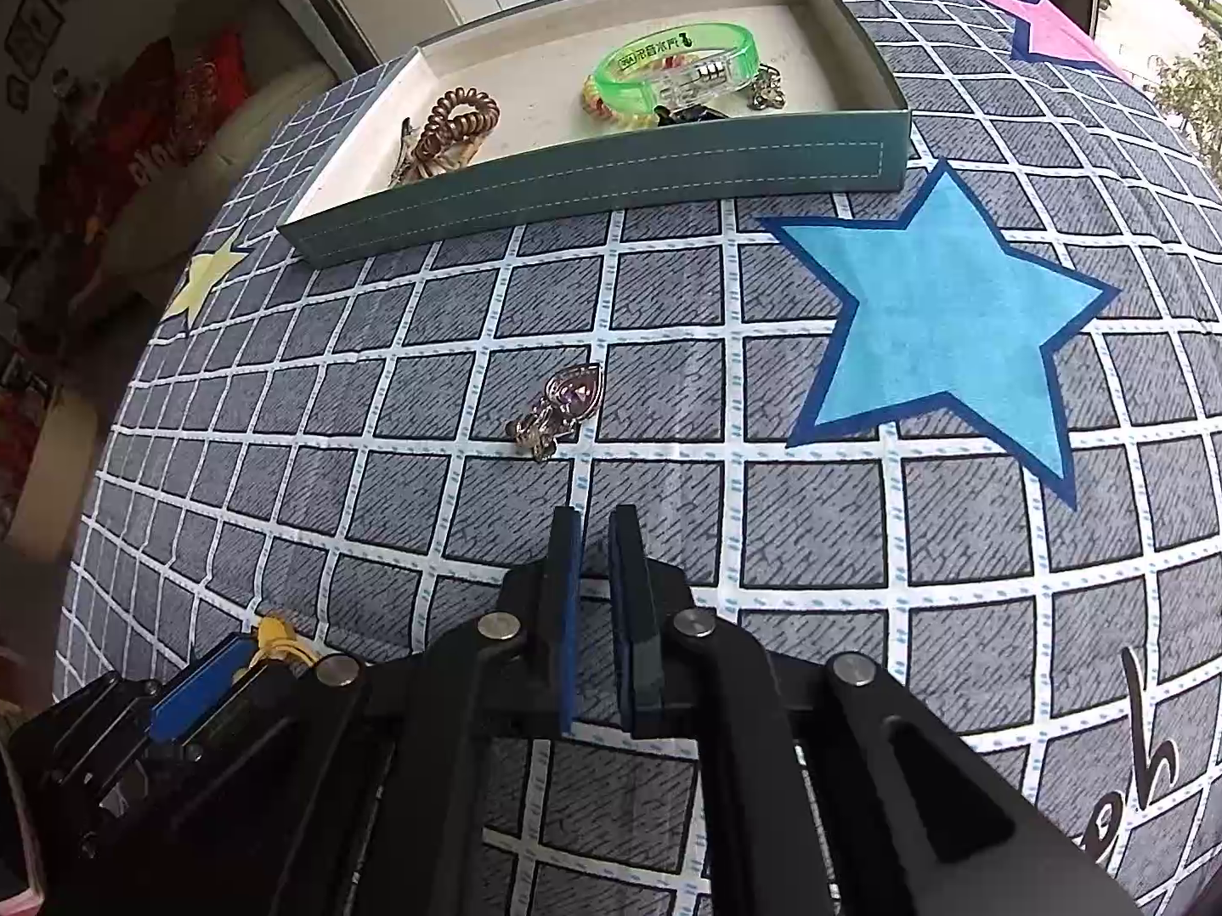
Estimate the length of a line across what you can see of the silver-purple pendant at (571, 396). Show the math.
Physical size ≈ 3.5 cm
Edges: (521, 447), (601, 367)
Apparent size = sqrt((601 - 521)^2 + (447 - 367)^2) = 113 px
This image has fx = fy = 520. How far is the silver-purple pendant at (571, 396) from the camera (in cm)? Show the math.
Depth = focal length * physical size / apparent size = 520 * 3.5 / 113 = 16.1 cm
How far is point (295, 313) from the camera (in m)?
0.244
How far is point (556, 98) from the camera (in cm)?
25.5
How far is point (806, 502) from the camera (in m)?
0.123
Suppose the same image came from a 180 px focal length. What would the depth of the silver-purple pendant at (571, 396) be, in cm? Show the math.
Depth = focal length * physical size / apparent size = 180 * 3.5 / 113 = 5.6 cm
